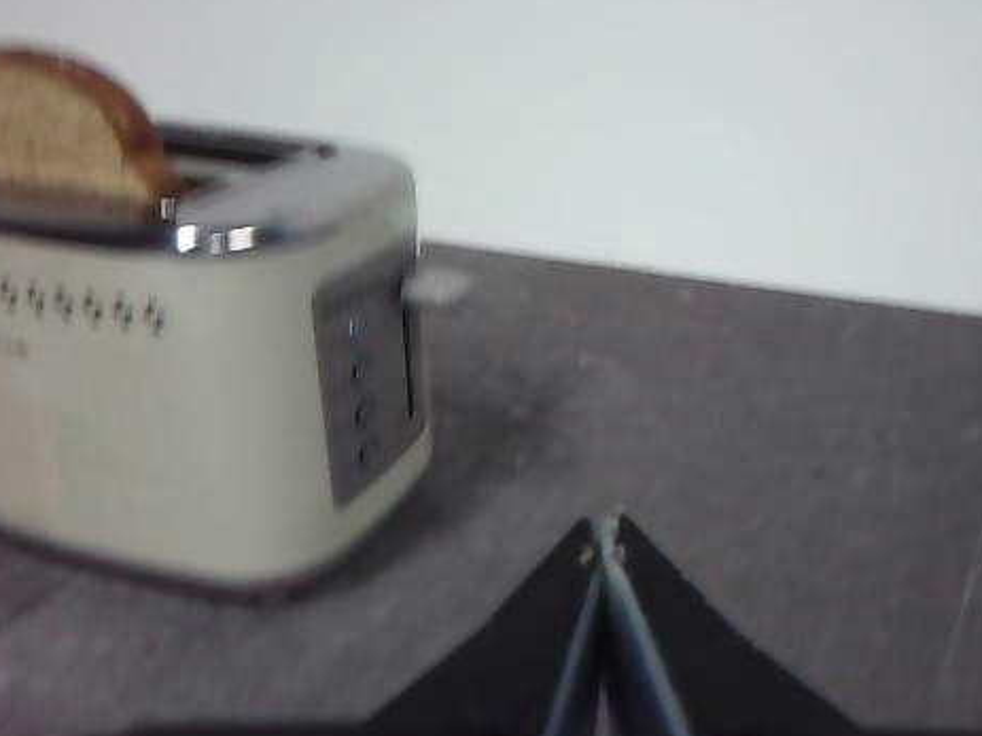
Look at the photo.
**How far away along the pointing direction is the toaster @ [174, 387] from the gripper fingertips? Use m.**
0.237 meters

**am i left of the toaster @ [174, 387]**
no

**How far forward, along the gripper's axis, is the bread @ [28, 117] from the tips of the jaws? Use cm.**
27.9 centimeters

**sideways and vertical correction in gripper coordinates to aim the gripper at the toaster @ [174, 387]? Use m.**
left 0.166 meters, down 0.073 meters

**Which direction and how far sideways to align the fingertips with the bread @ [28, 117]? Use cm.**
left 22.4 centimeters

